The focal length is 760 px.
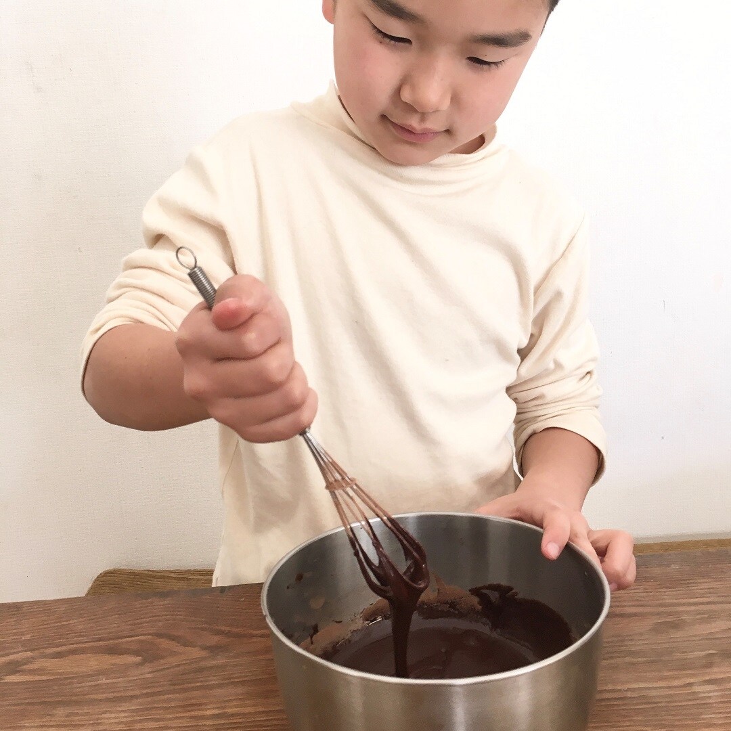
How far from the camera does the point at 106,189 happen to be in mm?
1165

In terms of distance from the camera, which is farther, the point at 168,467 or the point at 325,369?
the point at 168,467

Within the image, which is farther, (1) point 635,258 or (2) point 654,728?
(1) point 635,258

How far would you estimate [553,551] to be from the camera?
51cm

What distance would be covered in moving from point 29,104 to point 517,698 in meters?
1.09

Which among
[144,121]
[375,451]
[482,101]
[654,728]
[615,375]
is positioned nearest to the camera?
[654,728]

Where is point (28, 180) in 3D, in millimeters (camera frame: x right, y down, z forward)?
(-510, -280, 1156)

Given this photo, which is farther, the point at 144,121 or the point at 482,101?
the point at 144,121

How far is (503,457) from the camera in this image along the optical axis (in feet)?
2.86

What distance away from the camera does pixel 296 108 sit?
2.74 feet

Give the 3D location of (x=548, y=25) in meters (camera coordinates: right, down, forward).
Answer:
(0.28, -0.53, 1.18)

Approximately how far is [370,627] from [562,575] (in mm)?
153

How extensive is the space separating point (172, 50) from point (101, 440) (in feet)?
2.08

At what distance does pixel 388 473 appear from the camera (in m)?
0.81

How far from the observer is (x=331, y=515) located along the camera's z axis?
805mm

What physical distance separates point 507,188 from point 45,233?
73 centimetres

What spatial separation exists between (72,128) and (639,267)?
94 centimetres

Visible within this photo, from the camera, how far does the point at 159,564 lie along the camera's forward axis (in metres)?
1.38

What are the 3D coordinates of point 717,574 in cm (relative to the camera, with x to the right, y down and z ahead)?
(30, 18, 65)

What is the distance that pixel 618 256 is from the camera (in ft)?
4.27

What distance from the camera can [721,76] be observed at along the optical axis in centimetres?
124

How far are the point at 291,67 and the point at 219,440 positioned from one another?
62 centimetres

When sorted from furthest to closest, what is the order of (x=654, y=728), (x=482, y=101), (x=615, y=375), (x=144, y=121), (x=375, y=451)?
(x=615, y=375) > (x=144, y=121) > (x=375, y=451) > (x=482, y=101) > (x=654, y=728)
